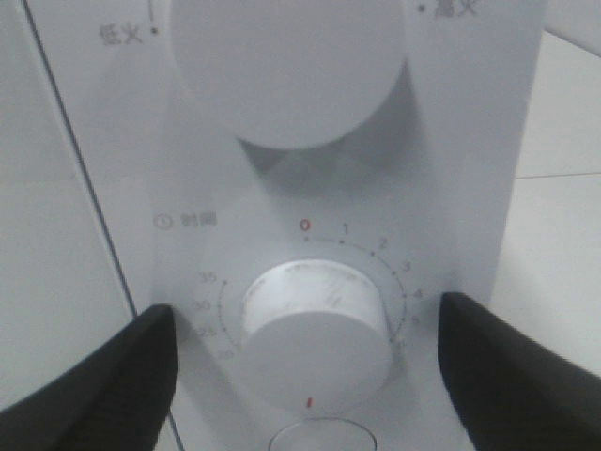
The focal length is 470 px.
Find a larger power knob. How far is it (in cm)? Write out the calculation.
Location: (286, 66)
Endpoints: (182, 75), (397, 75)
Span in the image = 397 - 182 = 215 px
True span ≈ 3.4 cm
Depth = focal length · true span / span in the image = 470 · 3.4 / 215 = 7.4 cm
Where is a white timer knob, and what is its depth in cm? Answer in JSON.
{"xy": [315, 339], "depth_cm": 10.6}
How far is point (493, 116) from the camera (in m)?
0.098
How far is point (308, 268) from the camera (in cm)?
11.1
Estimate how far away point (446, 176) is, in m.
0.104
